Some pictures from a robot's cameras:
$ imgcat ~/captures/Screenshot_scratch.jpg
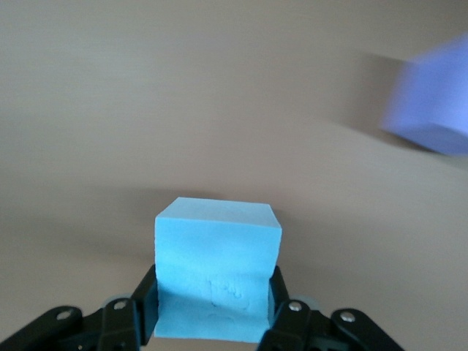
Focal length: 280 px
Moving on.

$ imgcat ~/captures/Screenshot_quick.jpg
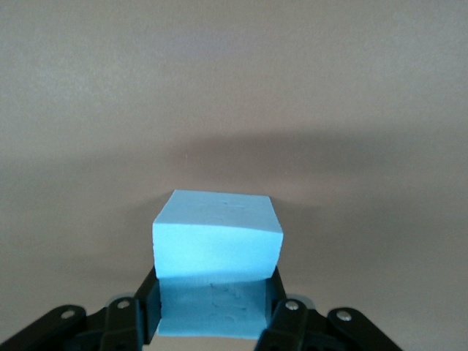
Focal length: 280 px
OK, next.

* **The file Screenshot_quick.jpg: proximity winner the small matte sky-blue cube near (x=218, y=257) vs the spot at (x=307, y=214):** the small matte sky-blue cube near (x=218, y=257)
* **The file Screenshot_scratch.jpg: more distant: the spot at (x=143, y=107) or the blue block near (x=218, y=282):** the spot at (x=143, y=107)
